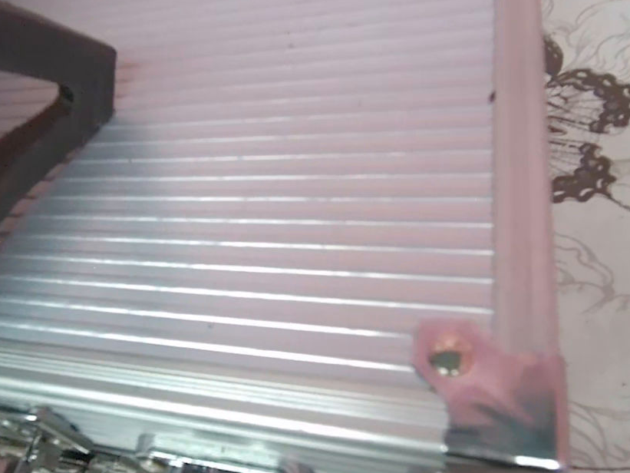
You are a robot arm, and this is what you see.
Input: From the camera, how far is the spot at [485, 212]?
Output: 3.9 in
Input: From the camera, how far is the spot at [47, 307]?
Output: 4.0 in
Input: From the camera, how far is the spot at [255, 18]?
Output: 5.7 in
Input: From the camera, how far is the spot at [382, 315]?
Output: 3.5 in
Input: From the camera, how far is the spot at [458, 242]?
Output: 3.7 in
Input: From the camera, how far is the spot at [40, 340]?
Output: 3.8 in
